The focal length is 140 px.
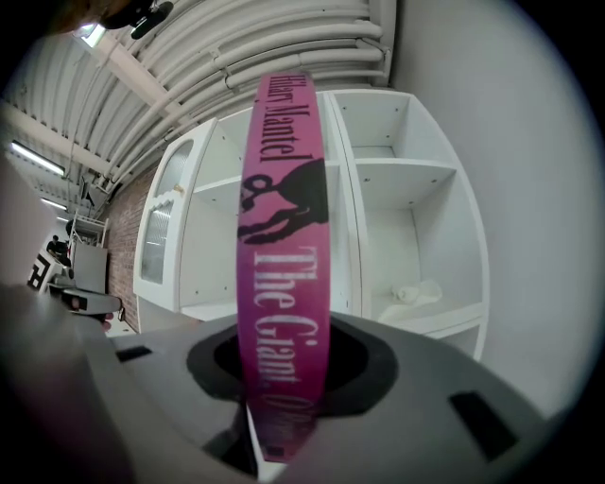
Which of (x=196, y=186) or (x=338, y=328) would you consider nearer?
(x=338, y=328)

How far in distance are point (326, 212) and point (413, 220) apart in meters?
0.530

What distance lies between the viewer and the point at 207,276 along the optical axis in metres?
0.374

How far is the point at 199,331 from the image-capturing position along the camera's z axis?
6.2 centimetres

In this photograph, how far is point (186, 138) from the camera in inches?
15.55

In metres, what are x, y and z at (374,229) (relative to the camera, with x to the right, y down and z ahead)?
(0.253, -0.041, 0.449)

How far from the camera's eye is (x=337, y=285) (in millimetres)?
416

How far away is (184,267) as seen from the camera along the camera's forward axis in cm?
30.1

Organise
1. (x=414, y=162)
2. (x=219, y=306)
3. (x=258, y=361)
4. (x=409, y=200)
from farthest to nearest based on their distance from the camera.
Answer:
1. (x=409, y=200)
2. (x=219, y=306)
3. (x=414, y=162)
4. (x=258, y=361)

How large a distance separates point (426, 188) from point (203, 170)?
2.118 ft

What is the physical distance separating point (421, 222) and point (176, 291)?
0.720 m

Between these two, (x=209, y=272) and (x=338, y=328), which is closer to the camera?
(x=338, y=328)

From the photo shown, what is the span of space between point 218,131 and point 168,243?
16.76 inches

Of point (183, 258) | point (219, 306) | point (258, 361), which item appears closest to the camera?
point (258, 361)

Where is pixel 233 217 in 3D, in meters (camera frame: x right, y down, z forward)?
(-0.255, -0.090, 0.511)

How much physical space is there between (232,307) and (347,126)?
704mm

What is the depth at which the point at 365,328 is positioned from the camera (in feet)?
0.232

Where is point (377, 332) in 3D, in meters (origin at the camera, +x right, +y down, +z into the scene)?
(0.043, 0.050, 0.065)

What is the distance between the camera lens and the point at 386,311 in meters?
0.209

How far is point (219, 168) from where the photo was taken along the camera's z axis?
1.423ft

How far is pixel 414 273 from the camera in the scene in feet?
1.296

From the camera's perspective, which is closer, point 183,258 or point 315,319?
point 315,319

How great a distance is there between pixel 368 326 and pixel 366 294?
149 mm
